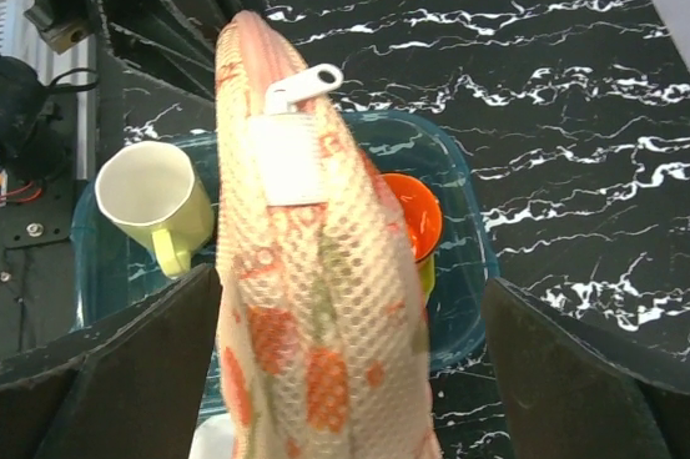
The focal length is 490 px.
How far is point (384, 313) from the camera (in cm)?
11.8
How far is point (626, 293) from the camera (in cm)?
50.7
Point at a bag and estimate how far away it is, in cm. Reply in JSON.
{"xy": [325, 329], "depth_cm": 11.8}
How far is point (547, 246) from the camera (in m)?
0.524
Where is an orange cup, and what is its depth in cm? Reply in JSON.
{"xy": [416, 198], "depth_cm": 43.4}
